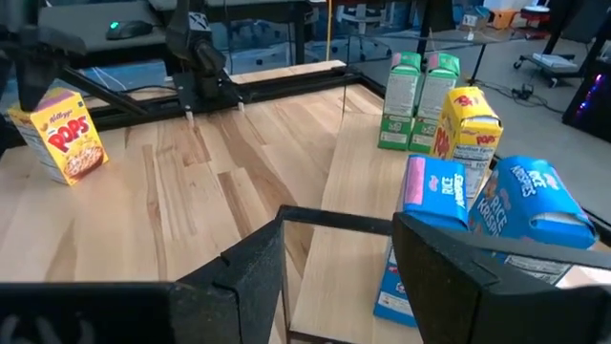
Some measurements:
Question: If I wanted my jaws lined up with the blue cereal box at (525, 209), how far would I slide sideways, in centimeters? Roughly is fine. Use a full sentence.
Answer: Lining my fingers up with the blue cereal box at (525, 209) takes a sideways move of 12 centimeters to the right.

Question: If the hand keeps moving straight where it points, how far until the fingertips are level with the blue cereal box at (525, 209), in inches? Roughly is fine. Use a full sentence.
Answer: Counting only the direction the gripper points, the blue cereal box at (525, 209) is ahead of the jaw tips by 3 inches.

